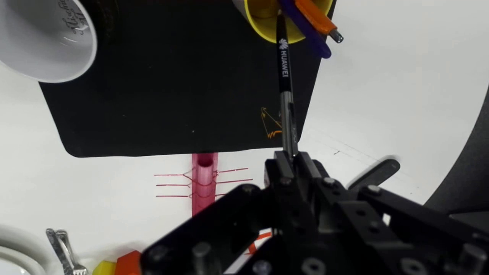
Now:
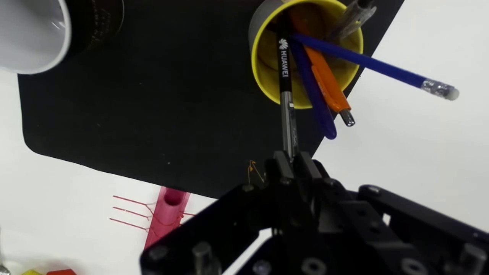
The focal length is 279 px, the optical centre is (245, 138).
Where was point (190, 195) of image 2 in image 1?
[218, 154]
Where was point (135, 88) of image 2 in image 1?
[145, 73]
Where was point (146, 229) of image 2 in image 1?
[189, 196]
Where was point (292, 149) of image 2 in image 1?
on the gripper
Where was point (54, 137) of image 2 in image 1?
[89, 138]
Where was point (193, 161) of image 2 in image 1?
[213, 123]
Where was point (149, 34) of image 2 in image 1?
[144, 20]
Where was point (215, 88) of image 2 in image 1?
[214, 52]
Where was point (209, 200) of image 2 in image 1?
[236, 154]
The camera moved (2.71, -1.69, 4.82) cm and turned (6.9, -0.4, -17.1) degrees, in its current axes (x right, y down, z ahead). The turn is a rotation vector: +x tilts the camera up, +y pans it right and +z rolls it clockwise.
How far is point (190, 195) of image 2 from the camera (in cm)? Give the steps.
Match in image 1: (218, 154)
Lens distortion: small
With the camera's turn undone = (218, 154) rotated by (-6.9, 0.4, 17.1) degrees = (211, 179)
Parallax in x = 211 - 190 = 21 px
Pixels from centre = 211 - 245 = -34 px
Depth = (focal length × move right - pixels from centre × move ahead) / parallax = (279 × 2.71 - (-34) × 4.82) / 21 = (756.09 - (-163.88)) / 21 = 919.97 / 21 = 43.8 cm
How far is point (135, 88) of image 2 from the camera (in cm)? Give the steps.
Match in image 1: (145, 73)
Lens distortion: small
With the camera's turn undone = (145, 73) rotated by (-6.9, 0.4, 17.1) degrees = (168, 82)
Parallax in x = 168 - 135 = 33 px
Pixels from centre = 168 - 245 = -77 px
Depth = (focal length × move right - pixels from centre × move ahead) / parallax = (279 × 2.71 - (-77) × 4.82) / 33 = (756.09 - (-371.14)) / 33 = 1127.23 / 33 = 34.2 cm
